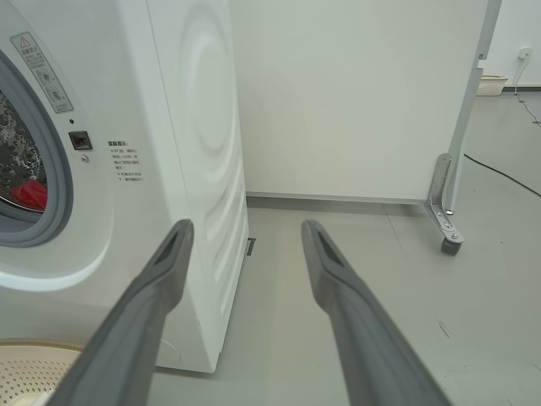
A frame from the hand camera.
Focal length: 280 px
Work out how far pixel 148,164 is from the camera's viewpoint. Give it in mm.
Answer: It's 285 mm away.
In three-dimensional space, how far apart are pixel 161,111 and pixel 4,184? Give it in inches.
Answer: Looks like 14.5 in.
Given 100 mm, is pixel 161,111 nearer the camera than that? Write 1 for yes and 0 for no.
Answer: 0
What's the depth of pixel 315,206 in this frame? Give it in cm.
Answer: Its depth is about 118.8 cm.
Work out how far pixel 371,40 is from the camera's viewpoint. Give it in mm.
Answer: 792 mm or so.
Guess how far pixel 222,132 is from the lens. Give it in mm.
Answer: Roughly 547 mm.
